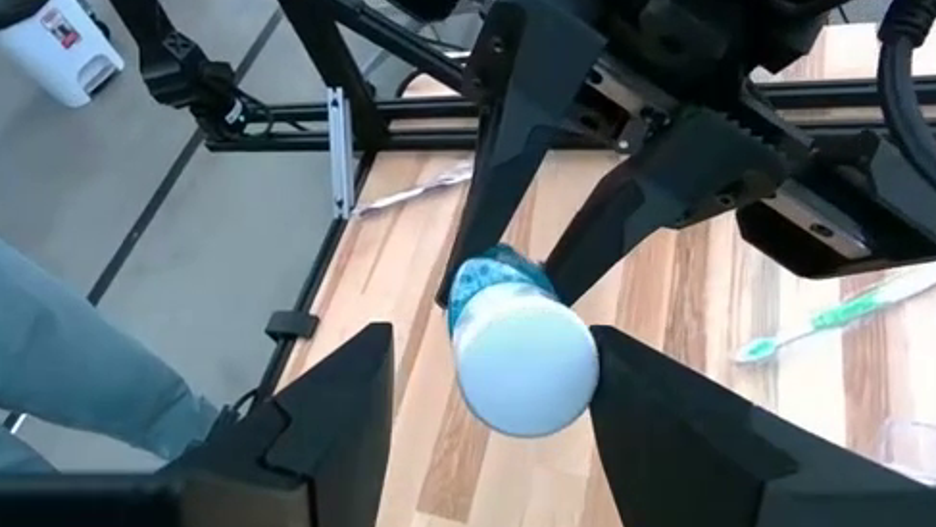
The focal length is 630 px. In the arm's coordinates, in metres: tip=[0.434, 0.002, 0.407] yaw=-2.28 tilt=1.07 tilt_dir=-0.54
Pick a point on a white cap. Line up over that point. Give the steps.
White cap: at (525, 362)
Spot straight below the gripper: (490, 349)
Gap right in the picture ≈ 0.007 m
Gap up in the picture ≈ -0.008 m
Picture right, in the arm's axes = (cos(yaw), sin(yaw)) = (cos(-2.28), sin(-2.28)) = (-0.651, -0.759)
Picture up, in the arm's axes = (-sin(yaw), cos(yaw)) = (0.759, -0.651)
Move = gap right · picture right + gap up · picture up = 0.007 · (-0.651, -0.759) + (-0.008) · (0.759, -0.651) = (-0.011, 0.000) m
New position = tip + move = (0.434, 0.002) + (-0.011, 0.000) = (0.423, 0.002) m
Distance to move = √((-0.011)² + 0.000²) = 0.011 m
Lined up before the move (within 0.02 m)? 0.011 < 0.02, so yes
